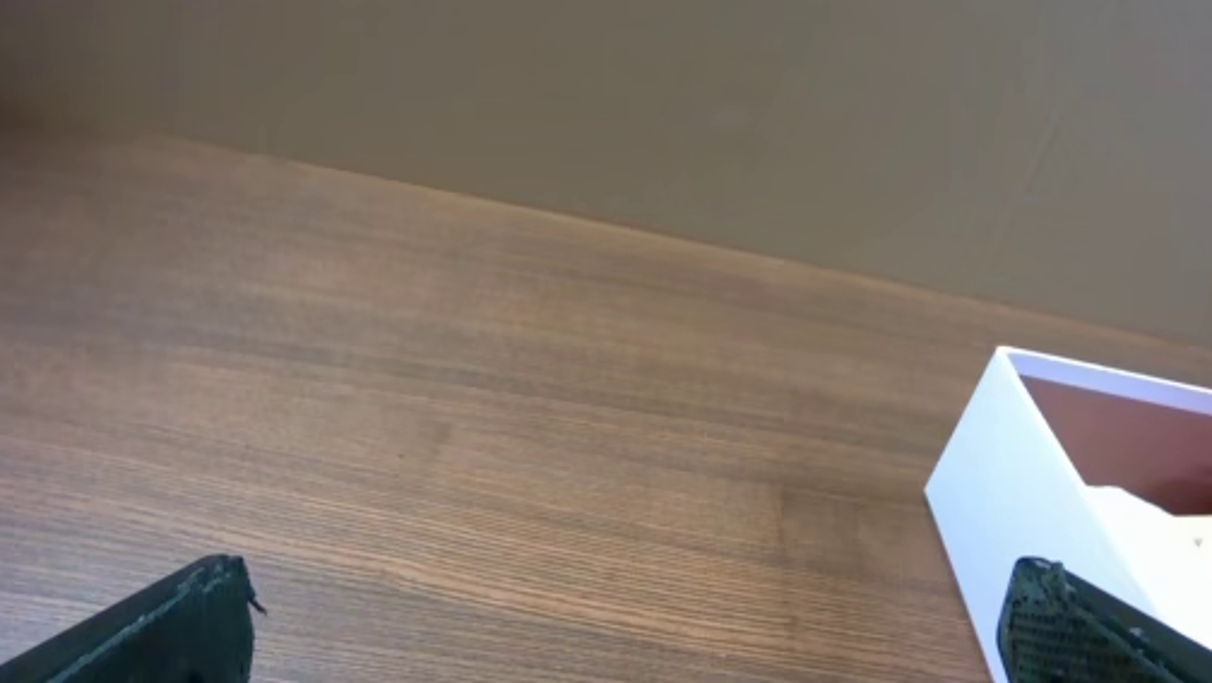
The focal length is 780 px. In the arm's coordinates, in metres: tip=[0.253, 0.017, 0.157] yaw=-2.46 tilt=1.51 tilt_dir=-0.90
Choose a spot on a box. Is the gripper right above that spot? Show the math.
Box: at (1203, 426)
Going straight down, the gripper lands: below the image
Error right in the image ≈ 0.298 m
Error up in the image ≈ 0.229 m
Image right, in the arm's axes = (cos(yaw), sin(yaw)) = (cos(-2.46), sin(-2.46)) = (-0.777, -0.630)
Image up, in the arm's axes = (-sin(yaw), cos(yaw)) = (0.630, -0.777)
Move = error right × image right + error up × image up = 0.298 × (-0.777, -0.630) + 0.229 × (0.630, -0.777) = (-0.087, -0.366) m
New position = tip + move = (0.253, 0.017) + (-0.087, -0.366) = (0.166, -0.349) m
Length of the move = √((-0.087)² + (-0.366)²) = 0.376 m
Lined up (within 0.02 m)? 0.376 ≥ 0.02, so no
